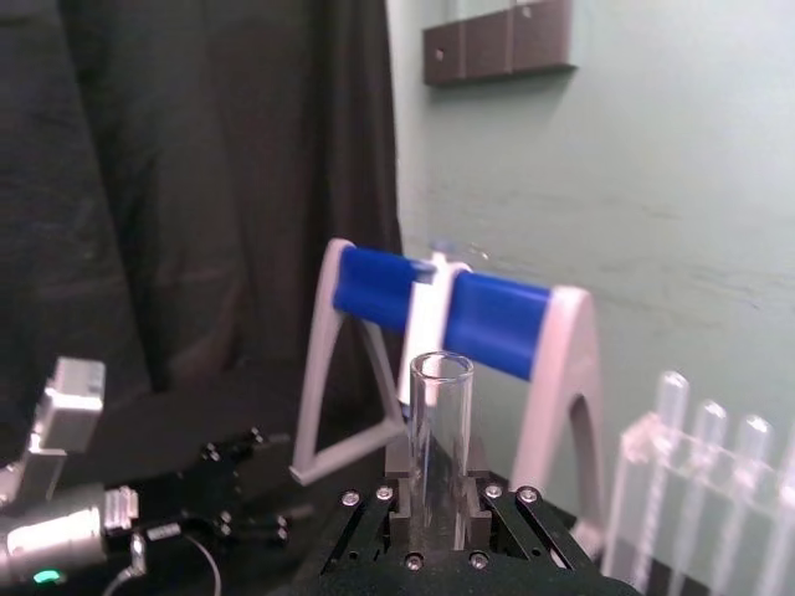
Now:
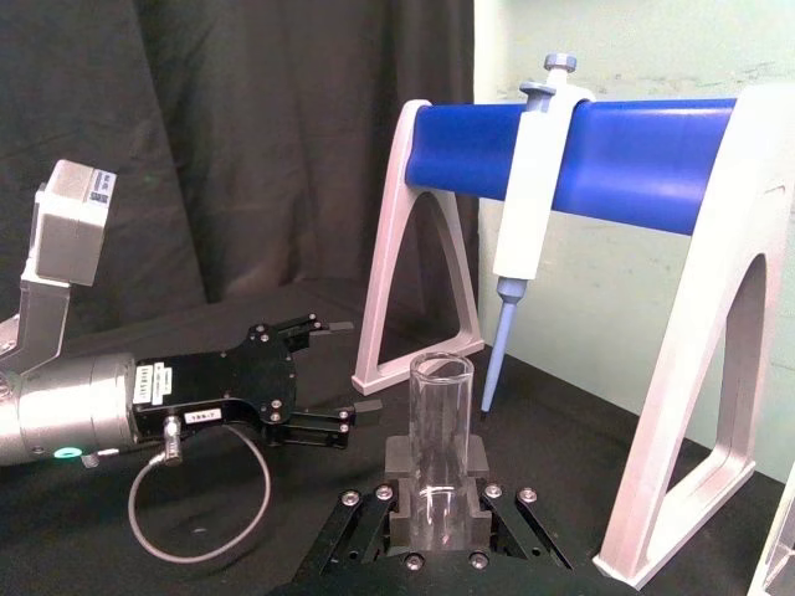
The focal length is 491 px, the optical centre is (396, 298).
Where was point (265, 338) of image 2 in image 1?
[215, 456]
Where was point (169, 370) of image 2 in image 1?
[135, 495]
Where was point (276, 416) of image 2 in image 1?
[226, 528]
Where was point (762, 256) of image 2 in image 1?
[582, 396]
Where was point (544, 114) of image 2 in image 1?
[430, 286]
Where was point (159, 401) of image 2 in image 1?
[128, 524]
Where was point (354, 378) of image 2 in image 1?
[292, 469]
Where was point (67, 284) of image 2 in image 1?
[64, 453]
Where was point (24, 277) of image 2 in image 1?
[29, 449]
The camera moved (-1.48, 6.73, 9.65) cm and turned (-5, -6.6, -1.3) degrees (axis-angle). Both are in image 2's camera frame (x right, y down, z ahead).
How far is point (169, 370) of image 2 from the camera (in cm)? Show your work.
Match in image 1: (135, 495)
Lens distortion: small
Corrected for the turn = (135, 495) rotated by (5, 6.6, 1.3) degrees = (206, 433)
Disparity in y = 433 - 370 = 63 px
Pixels from centre = 433 - 298 = 135 px
Depth = (focal length * move down - pixels from centre * move ahead) / disparity = (491 * 6.73 - 135 * 9.65) / 63 = (3304.43 - 1302.75) / 63 = 2001.68 / 63 = 31.8 cm
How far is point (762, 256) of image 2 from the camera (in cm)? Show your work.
Match in image 1: (582, 396)
Lens distortion: small
Corrected for the turn = (582, 396) rotated by (5, 6.6, 1.3) degrees = (645, 361)
Disparity in x = 645 - 762 = -117 px
Pixels from centre = 645 - 396 = 249 px
Depth = (focal length * move right - pixels from centre * move ahead) / disparity = (491 * (-1.48) - 249 * 9.65) / (-117) = (-726.68 - 2402.85) / (-117) = -3129.53 / (-117) = 26.7 cm
